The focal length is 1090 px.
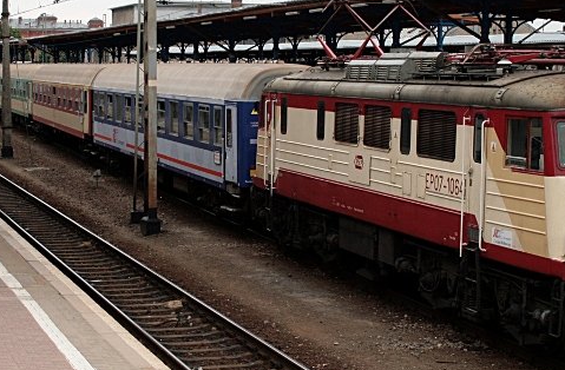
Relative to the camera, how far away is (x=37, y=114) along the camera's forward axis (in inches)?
1822

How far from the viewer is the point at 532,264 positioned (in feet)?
39.1

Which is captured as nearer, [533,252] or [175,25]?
[533,252]

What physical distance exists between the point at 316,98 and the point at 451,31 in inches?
1287

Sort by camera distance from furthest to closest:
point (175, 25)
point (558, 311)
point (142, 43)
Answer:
1. point (175, 25)
2. point (142, 43)
3. point (558, 311)

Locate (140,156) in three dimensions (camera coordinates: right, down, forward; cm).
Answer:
(-391, -80, 2994)

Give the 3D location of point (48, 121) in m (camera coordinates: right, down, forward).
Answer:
(-9.42, -2.54, 43.56)

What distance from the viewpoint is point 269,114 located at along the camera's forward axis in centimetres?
1982

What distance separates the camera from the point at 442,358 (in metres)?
13.1

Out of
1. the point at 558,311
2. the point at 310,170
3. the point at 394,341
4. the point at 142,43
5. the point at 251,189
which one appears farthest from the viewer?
the point at 142,43

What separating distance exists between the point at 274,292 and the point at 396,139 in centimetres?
361

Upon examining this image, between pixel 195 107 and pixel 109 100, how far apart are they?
346 inches

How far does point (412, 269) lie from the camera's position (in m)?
15.1

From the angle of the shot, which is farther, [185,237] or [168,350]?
[185,237]

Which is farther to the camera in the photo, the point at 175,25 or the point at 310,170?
the point at 175,25

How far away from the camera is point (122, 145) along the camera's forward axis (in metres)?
30.8

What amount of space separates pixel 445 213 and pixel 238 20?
71.4 feet

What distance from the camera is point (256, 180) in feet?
67.8

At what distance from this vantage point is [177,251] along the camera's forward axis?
816 inches

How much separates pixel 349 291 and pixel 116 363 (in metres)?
5.96

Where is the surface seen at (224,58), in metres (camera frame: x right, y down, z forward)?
(-2.60, -5.71, 48.66)

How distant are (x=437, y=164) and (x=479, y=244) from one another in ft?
4.55

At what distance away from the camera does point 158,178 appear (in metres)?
28.9
